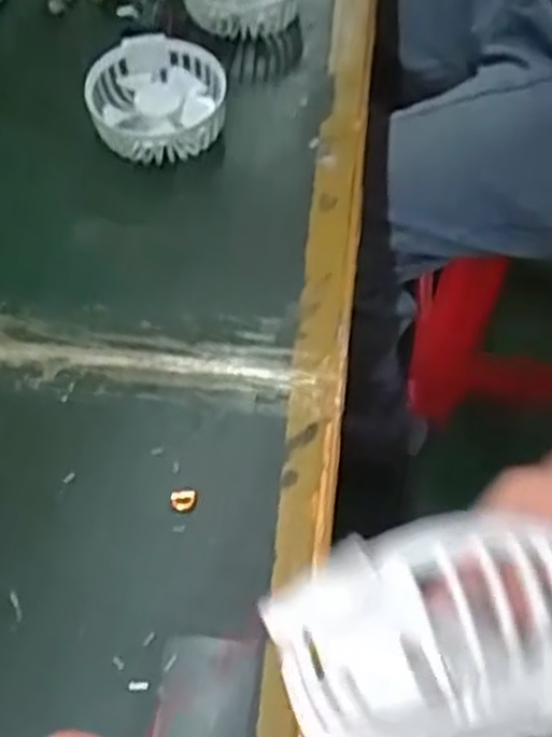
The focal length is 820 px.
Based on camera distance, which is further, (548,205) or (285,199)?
(548,205)

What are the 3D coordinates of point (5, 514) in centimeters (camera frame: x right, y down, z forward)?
(-13.9, 7.6, 42.6)

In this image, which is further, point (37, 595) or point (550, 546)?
point (37, 595)

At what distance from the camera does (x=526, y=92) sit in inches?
29.44

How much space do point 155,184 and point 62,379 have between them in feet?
0.511

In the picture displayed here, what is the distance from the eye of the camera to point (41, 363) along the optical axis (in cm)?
47.7

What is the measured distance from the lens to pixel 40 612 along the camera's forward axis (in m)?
0.398

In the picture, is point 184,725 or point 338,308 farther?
point 338,308

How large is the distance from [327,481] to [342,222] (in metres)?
0.174

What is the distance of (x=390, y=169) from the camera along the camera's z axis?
77.8 cm

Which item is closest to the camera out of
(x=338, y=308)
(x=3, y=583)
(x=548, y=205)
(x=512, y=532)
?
(x=512, y=532)

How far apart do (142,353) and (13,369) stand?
73 millimetres

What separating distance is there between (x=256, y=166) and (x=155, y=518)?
27.1 centimetres

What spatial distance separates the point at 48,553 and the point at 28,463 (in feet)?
0.176

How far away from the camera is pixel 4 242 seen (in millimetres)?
538

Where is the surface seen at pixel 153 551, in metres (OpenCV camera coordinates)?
(-0.062, 0.093, 0.415)

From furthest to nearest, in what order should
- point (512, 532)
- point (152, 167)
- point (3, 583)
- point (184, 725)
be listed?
point (152, 167) → point (3, 583) → point (184, 725) → point (512, 532)

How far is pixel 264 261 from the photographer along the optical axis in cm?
56.3

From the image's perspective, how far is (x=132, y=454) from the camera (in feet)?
1.469

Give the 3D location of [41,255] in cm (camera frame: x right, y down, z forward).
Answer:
(-14.8, -7.1, 53.5)

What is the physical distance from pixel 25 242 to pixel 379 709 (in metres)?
0.429

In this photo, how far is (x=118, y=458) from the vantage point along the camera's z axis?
446 millimetres

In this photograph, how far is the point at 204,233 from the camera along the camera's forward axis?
0.554 m
